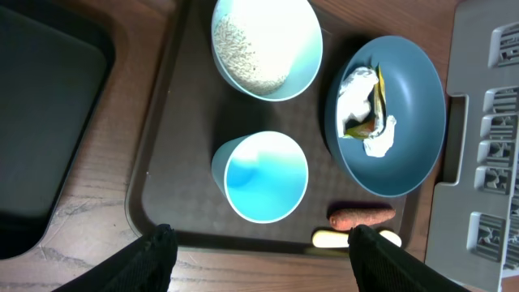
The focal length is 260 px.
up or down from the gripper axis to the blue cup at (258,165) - down
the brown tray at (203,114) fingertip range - 20.2 centimeters
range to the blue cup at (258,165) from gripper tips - 20.1 centimeters
